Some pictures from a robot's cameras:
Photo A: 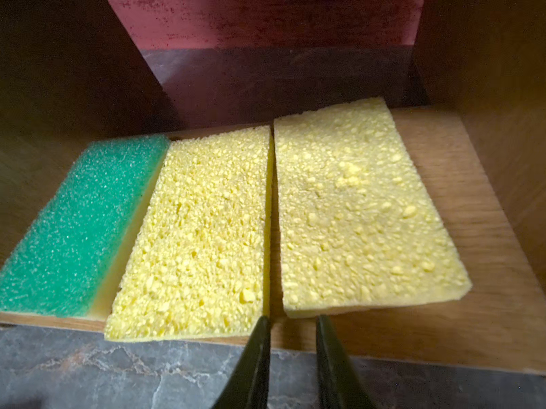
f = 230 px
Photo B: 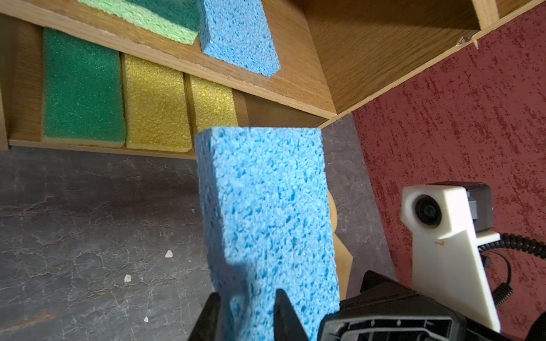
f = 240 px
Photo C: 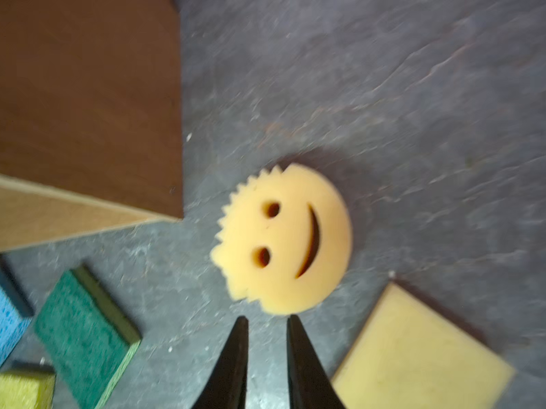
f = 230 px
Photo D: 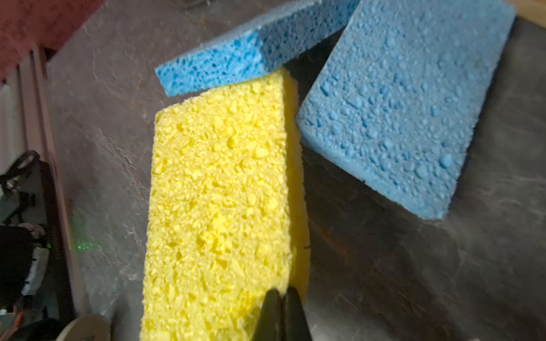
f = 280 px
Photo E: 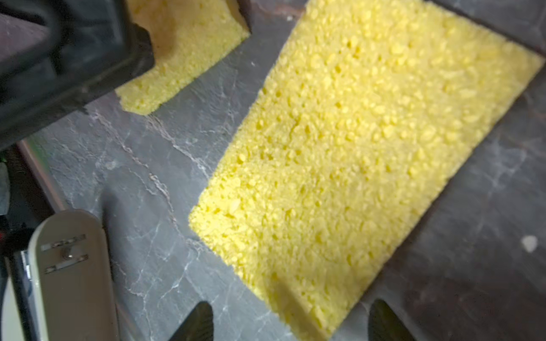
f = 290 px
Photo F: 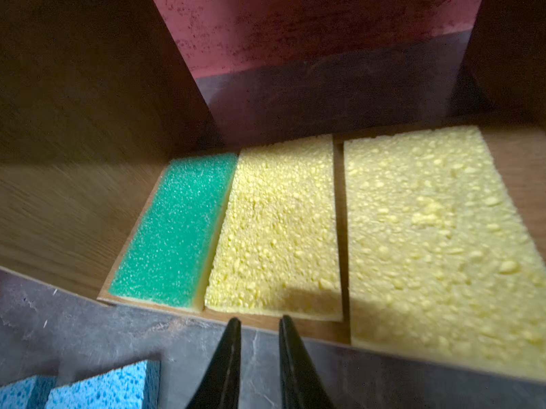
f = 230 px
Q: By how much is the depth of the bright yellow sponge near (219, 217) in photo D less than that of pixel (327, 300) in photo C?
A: 73 mm
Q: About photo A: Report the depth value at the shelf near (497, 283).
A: 91 mm
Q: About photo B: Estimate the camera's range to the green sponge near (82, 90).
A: 231 mm
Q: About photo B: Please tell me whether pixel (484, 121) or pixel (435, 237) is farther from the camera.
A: Pixel (484, 121)
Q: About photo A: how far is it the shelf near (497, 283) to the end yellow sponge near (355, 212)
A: 64 mm
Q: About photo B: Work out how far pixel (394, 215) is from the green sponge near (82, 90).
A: 784 mm
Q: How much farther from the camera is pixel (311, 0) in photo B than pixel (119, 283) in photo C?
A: 95 mm
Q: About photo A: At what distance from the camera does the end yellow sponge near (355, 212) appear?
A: 110 mm
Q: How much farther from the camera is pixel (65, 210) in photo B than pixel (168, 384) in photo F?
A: 77 mm
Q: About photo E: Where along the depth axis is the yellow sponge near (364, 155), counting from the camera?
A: 101 mm
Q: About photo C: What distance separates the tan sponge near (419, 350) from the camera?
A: 147 mm
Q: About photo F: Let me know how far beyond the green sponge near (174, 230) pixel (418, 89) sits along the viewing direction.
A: 78 mm
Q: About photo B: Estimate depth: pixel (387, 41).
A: 278 mm
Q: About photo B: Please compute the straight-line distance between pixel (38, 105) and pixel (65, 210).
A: 97 mm
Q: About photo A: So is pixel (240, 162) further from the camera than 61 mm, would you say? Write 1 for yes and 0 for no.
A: 1
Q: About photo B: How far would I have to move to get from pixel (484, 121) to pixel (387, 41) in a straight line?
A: 537 mm
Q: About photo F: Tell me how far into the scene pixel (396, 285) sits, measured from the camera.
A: 114 mm
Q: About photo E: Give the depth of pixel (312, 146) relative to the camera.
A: 110 mm
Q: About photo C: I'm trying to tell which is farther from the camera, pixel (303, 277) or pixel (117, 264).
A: Pixel (117, 264)
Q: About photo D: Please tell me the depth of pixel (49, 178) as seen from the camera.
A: 292 mm
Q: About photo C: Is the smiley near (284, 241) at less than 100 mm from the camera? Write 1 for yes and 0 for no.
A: 0
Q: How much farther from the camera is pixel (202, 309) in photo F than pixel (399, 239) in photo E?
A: 43 mm
